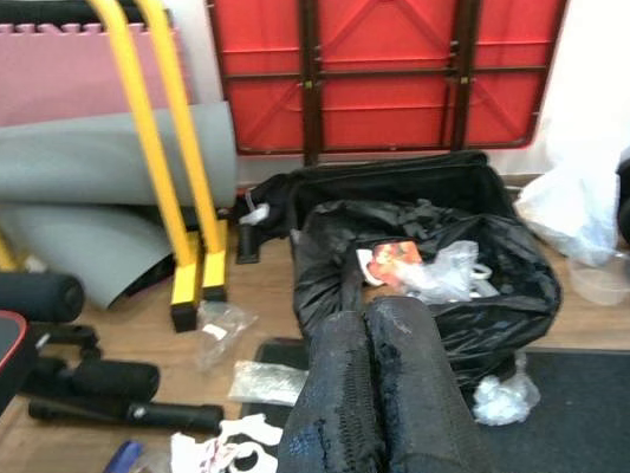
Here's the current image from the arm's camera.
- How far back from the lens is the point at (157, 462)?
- 33.1 inches
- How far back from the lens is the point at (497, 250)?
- 36.9 inches
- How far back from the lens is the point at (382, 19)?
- 42.9 inches
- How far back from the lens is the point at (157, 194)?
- 41.7 inches
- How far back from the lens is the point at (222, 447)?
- 33.2 inches
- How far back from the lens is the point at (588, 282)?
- 42.9 inches
